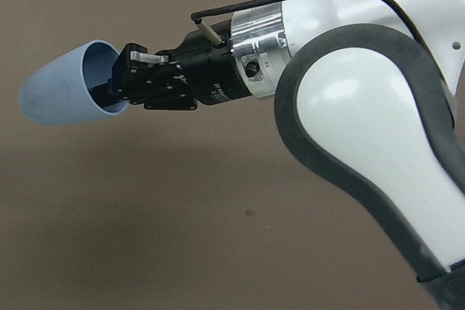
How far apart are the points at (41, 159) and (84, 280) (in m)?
0.210
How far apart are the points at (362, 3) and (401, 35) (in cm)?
8.3
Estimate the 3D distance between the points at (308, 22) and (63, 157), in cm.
54.2
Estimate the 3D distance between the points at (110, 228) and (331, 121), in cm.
60.3
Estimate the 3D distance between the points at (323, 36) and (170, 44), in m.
0.546
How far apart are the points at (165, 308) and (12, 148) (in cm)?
36.2
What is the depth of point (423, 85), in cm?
29.0
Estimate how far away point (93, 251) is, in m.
0.831
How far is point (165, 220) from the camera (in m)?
0.839
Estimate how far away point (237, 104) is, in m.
0.851
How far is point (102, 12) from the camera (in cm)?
87.0
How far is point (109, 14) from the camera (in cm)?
86.9
